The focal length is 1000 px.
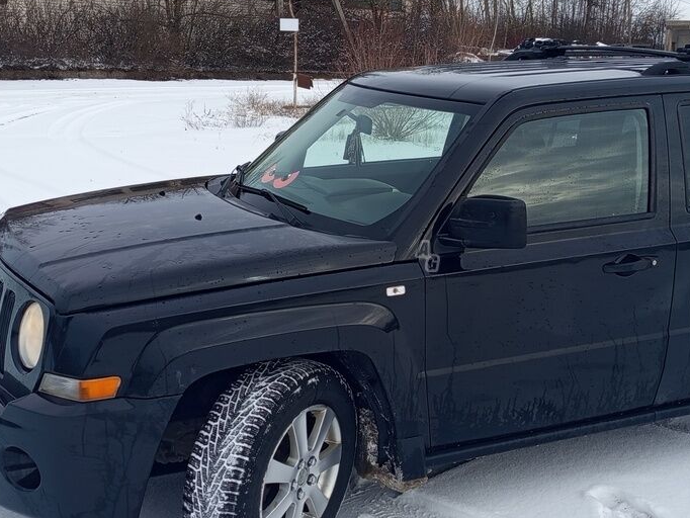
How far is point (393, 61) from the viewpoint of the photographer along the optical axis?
20.9 metres

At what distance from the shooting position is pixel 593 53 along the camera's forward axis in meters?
5.33

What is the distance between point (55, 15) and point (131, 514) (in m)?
35.5

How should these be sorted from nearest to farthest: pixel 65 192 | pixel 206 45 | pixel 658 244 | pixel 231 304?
pixel 231 304 → pixel 658 244 → pixel 65 192 → pixel 206 45

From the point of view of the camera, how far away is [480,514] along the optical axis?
3971mm

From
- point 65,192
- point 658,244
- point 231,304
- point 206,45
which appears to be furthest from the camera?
point 206,45

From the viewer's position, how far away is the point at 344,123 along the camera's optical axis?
182 inches

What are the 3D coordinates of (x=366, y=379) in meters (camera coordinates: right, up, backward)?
(0.08, -0.44, -3.60)

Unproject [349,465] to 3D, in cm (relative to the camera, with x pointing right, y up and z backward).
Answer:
(2, -75, -365)

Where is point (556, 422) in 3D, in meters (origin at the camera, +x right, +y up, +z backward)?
(0.85, -0.66, -3.96)

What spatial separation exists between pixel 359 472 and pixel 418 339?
1.96 feet

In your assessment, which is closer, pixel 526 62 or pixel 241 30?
pixel 526 62

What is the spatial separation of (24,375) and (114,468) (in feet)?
1.48

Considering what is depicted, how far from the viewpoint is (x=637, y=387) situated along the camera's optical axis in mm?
4097

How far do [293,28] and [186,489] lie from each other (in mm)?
20846

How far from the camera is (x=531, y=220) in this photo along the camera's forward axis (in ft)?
12.6

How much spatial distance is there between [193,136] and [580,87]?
12090 millimetres

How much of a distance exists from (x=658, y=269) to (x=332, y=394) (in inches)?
58.6

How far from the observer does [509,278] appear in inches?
147

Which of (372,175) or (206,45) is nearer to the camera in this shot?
(372,175)

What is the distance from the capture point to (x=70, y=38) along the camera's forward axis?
36.0m

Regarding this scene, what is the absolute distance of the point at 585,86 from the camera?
4.06 m

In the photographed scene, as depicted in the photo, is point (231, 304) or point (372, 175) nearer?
point (231, 304)
